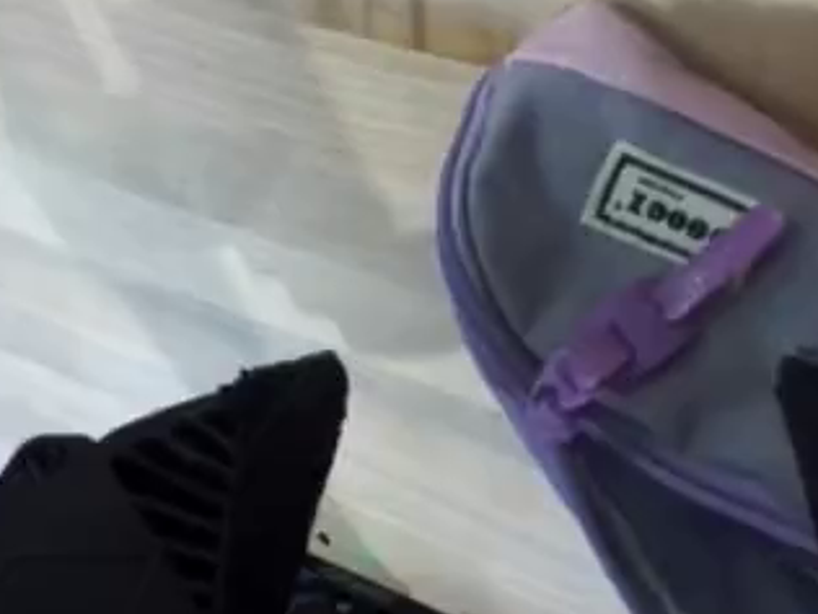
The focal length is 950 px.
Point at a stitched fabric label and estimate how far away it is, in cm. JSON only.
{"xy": [656, 208], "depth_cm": 21.0}
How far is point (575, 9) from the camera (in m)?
0.241
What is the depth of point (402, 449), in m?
0.399
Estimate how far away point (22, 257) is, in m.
0.442
